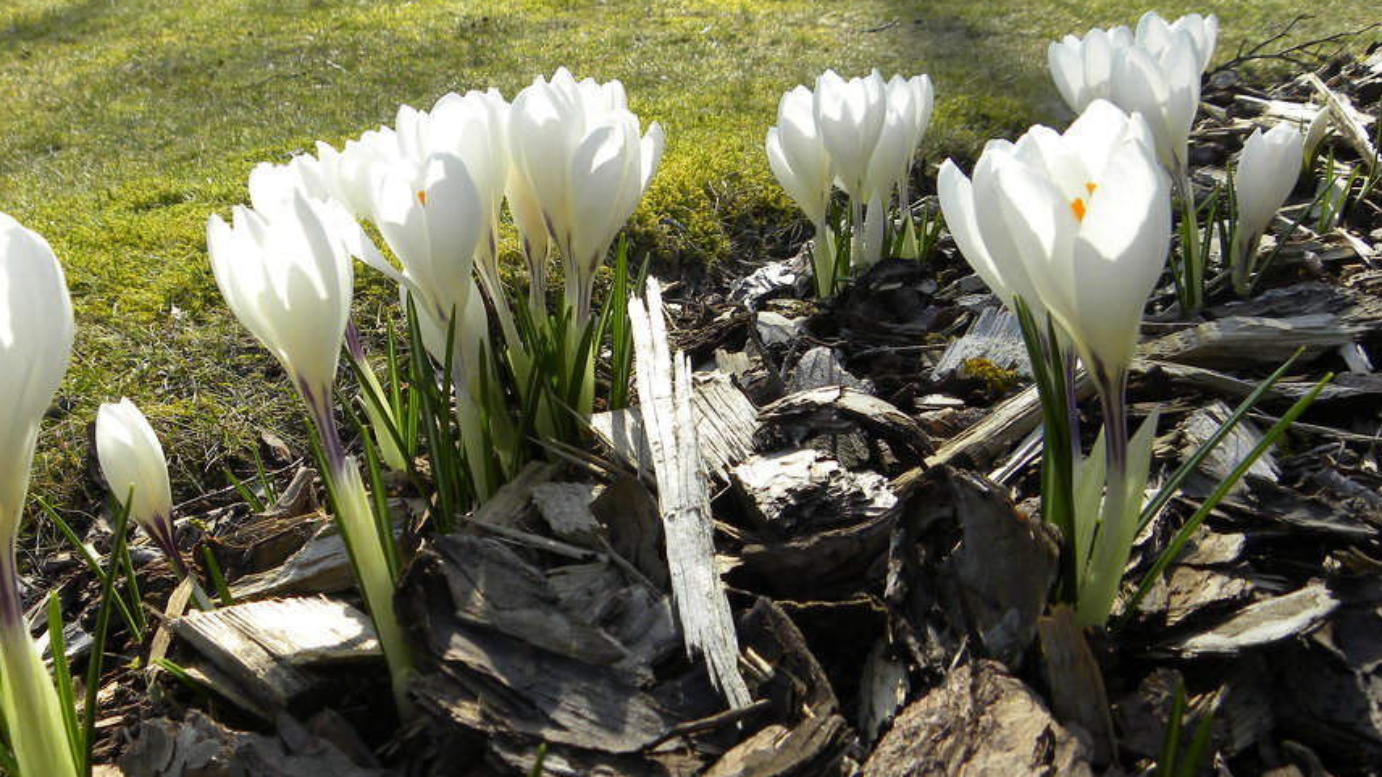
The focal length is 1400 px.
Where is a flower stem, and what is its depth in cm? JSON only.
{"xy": [41, 740], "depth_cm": 21.9}
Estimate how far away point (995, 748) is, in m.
0.234
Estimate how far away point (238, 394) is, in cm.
42.0
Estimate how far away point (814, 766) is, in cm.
22.4
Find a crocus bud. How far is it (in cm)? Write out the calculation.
Position in the image: (1261, 193)
Edges: (1235, 288), (1284, 125)
Size in pixels = √((1284 − 1235)² + (288 − 125)²) = 170 px
Physical size ≈ 4.6 cm
Depth = focal length × physical size ÷ size in pixels = 1400 × 4.6 ÷ 170 = 37.9 cm
